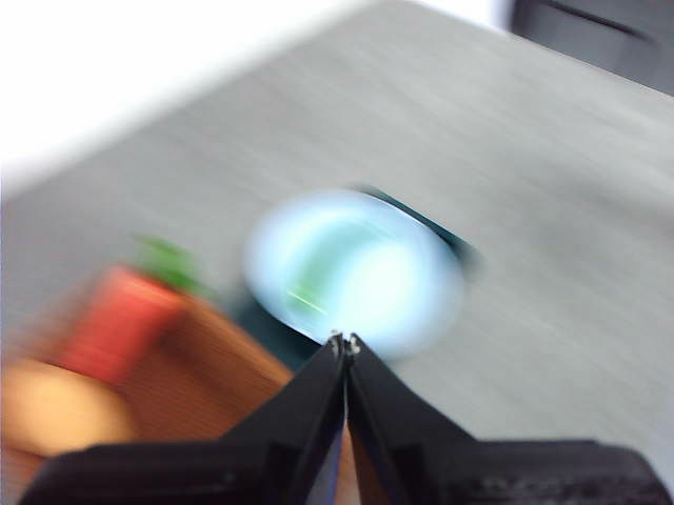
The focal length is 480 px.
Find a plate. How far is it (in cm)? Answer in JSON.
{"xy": [411, 296], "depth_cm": 52.7}
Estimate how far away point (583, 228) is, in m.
0.597
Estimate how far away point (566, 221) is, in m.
0.605
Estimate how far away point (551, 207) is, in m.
0.621
